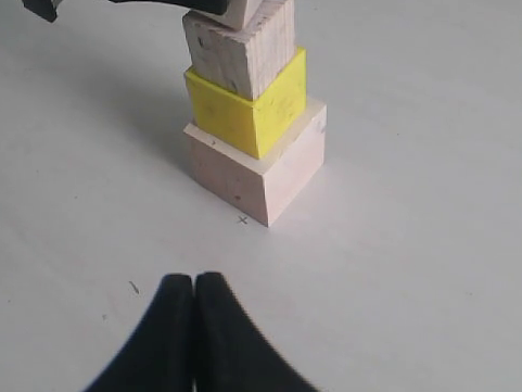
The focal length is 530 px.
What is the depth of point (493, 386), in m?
0.359
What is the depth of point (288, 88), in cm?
36.6
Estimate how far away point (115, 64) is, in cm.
59.9
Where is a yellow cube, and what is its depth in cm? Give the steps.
Pixel: (250, 125)
Endpoints: (194, 118), (305, 98)
Apparent size = sqrt((305 - 194)^2 + (118 - 98)^2) = 113 px
Real size: about 8.3 cm
Distance = focal length * real size / apparent size = 530 * 8.3 / 113 = 38.9 cm
